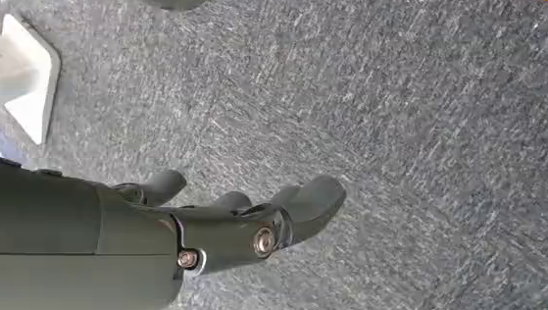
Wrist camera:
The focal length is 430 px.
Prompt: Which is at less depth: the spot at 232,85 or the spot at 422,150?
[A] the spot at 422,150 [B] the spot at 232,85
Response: A

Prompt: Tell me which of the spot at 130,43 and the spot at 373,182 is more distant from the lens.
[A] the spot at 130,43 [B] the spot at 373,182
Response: A

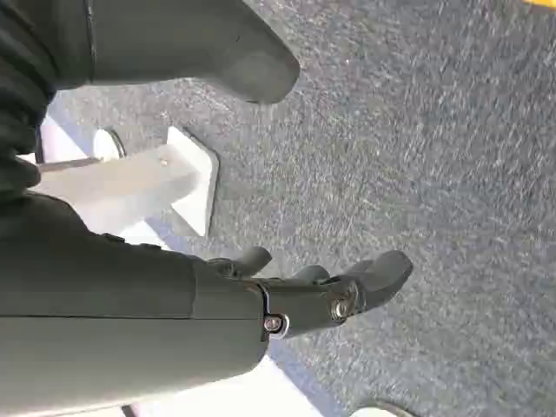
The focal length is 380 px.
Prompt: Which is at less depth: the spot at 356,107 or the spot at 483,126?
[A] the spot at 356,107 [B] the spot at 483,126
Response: B

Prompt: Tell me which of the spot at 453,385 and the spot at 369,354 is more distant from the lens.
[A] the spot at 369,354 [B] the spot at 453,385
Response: A

